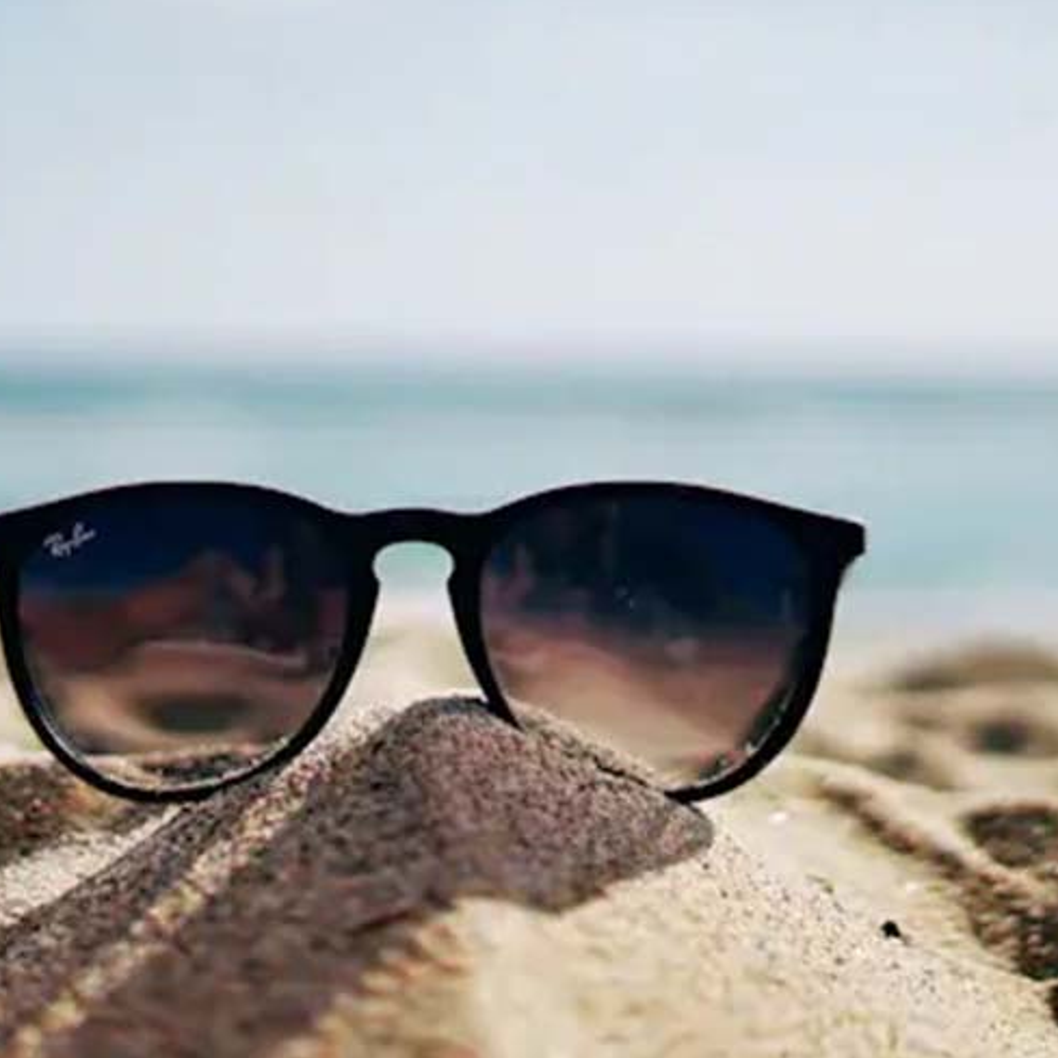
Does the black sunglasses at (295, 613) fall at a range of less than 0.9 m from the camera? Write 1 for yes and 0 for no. 1
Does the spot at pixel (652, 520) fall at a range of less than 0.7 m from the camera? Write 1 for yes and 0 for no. 1
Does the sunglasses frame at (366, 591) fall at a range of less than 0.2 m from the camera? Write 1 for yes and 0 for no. 0
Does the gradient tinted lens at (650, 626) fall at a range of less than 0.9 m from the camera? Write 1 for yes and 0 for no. 1
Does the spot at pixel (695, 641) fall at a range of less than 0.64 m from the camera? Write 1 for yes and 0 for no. 1
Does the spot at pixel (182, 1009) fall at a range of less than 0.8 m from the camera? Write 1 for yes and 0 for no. 1
